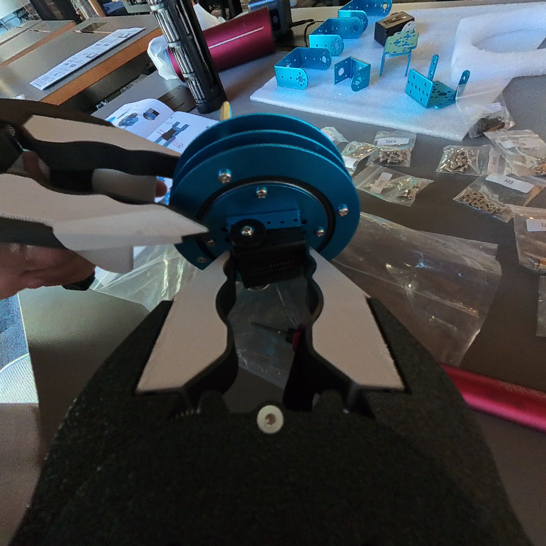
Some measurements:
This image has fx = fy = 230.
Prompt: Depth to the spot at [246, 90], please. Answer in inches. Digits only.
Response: 16

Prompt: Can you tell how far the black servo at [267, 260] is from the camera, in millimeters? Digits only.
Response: 128

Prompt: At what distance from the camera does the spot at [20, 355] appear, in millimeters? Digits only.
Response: 1231

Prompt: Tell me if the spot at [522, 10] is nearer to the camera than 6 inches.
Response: no

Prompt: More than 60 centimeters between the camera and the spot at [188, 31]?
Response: no

